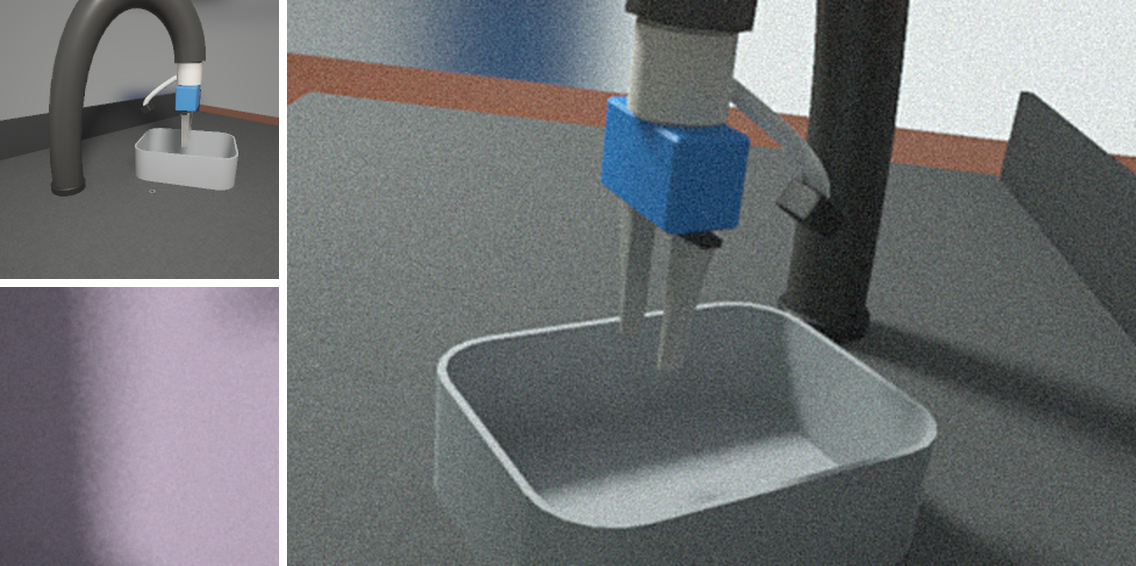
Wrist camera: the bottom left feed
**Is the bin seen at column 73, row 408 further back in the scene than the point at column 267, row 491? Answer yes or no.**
no

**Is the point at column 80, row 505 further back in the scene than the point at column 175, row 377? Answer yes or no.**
yes

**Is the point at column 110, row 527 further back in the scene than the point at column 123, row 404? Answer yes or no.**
yes

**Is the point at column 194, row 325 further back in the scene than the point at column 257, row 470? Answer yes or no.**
no

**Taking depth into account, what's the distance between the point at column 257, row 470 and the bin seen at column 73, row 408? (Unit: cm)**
7.6

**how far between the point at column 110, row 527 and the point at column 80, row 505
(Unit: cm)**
1.8

